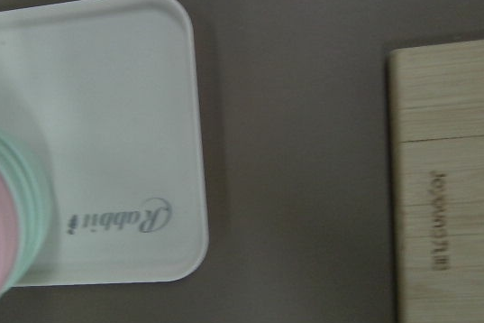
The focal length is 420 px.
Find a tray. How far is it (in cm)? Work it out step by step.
Position in the image: (89, 80)
Opposite edges: (45, 5), (66, 283)
Size in pixels = √((66 - 45)² + (283 - 5)²) = 279 px
True size ≈ 22.4 cm
Depth = focal length · true size / size in pixels = 420 · 22.4 / 279 = 33.7 cm
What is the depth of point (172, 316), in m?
0.34
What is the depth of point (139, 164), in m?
0.33
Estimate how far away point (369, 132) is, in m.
0.30
